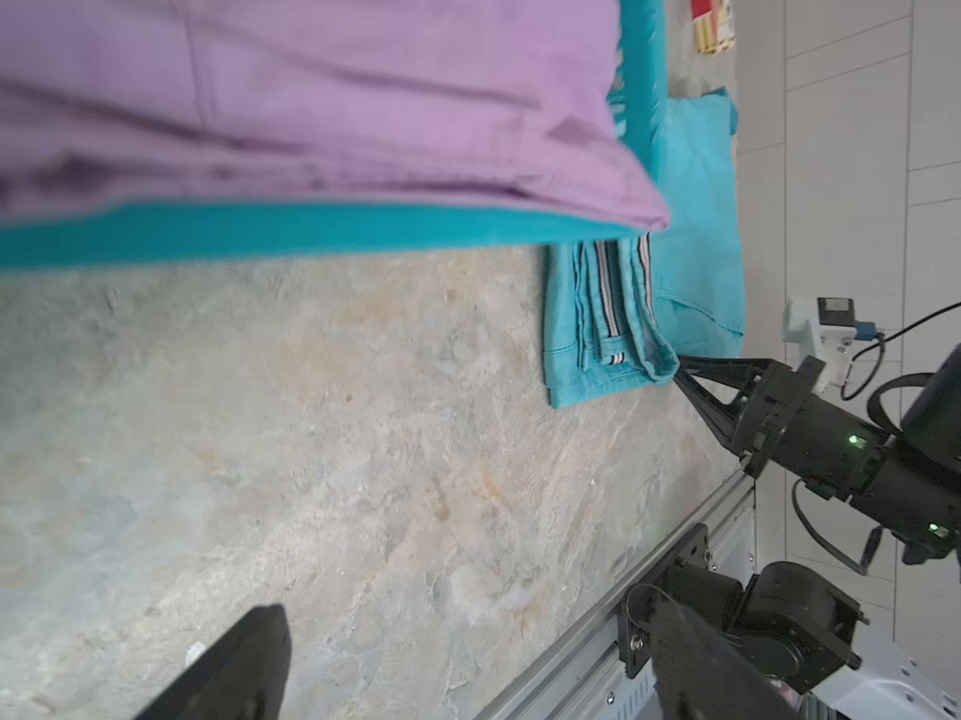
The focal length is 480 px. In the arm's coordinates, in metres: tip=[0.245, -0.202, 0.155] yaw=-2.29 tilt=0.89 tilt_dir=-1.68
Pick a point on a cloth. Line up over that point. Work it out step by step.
Cloth: at (641, 298)
Where the gripper would land: (229, 465)
Offset right in the image ~ 0.303 m
Offset up in the image ~ 0.078 m
Image right, in the arm's axes = (cos(yaw), sin(yaw)) = (cos(-2.29), sin(-2.29)) = (-0.659, -0.752)
Image up, in the arm's axes = (-sin(yaw), cos(yaw)) = (0.752, -0.659)
Move = offset right * image right + offset up * image up = 0.303 * (-0.659, -0.752) + 0.078 * (0.752, -0.659) = (-0.141, -0.279) m
Target = tip + move = (0.245, -0.202) + (-0.141, -0.279) = (0.104, -0.481) m
Length of the move = sqrt((-0.141)**2 + (-0.279)**2) = 0.313 m
Lined up to begin with (within 0.02 m)? 0.313 >= 0.02, so no
